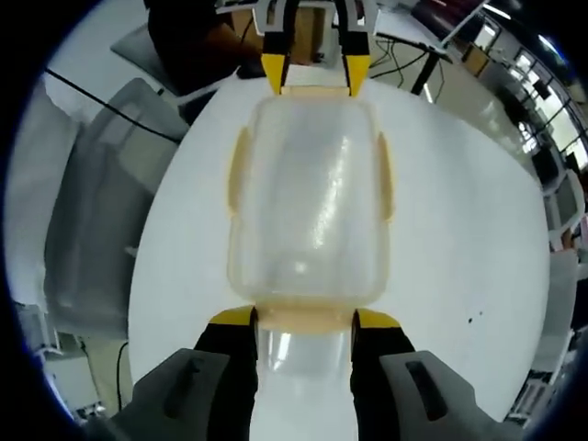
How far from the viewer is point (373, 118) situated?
313 mm

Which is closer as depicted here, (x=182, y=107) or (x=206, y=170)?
(x=206, y=170)

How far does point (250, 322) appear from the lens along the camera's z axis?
0.290 feet

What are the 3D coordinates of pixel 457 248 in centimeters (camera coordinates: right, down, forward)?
(26.3, 4.2, 24.8)

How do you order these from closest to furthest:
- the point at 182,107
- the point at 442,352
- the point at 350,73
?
1. the point at 350,73
2. the point at 442,352
3. the point at 182,107

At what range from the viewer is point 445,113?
1.114 ft

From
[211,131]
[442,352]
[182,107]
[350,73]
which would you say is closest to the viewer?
[350,73]

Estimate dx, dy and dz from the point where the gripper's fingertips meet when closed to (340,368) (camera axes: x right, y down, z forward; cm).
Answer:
(4.1, 13.9, 7.6)

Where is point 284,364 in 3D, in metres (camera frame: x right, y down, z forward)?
(-0.022, 0.184, 0.205)

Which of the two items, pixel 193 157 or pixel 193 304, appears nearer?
pixel 193 304

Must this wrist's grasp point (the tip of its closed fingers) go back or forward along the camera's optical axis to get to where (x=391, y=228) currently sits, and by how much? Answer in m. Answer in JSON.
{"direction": "forward", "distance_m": 0.128}

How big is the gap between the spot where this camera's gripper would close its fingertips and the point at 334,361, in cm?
15.2

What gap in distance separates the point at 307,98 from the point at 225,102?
274mm

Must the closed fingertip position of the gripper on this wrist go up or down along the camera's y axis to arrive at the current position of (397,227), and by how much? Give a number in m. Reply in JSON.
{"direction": "up", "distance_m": 0.050}

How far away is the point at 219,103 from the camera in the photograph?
32.3cm

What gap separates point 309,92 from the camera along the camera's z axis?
0.143m

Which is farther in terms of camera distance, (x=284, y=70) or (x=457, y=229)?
(x=457, y=229)

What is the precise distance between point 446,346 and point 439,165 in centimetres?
32.5

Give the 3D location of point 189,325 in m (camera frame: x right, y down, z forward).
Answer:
(-0.158, 0.144, 0.214)

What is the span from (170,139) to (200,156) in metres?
0.104

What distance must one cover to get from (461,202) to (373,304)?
25.4 centimetres

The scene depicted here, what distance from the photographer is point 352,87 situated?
0.451 ft

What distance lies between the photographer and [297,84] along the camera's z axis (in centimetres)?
33.7

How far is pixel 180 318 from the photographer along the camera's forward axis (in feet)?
0.709

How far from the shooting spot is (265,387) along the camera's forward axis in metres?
0.194

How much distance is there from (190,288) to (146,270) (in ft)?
0.311

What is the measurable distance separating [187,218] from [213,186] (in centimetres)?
6.3
